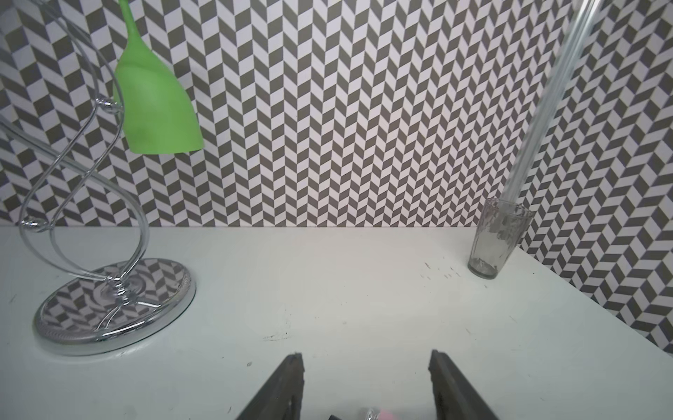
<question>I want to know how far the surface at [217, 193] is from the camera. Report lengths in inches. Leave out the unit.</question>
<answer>19.2</answer>
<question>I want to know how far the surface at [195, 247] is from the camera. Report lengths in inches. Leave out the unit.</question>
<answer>17.4</answer>
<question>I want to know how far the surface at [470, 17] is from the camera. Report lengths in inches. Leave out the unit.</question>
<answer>18.1</answer>
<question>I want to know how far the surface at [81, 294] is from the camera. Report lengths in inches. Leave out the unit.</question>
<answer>12.0</answer>
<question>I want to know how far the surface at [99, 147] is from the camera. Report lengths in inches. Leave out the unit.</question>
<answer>15.9</answer>
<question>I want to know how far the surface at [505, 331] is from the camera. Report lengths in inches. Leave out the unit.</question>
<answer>14.4</answer>
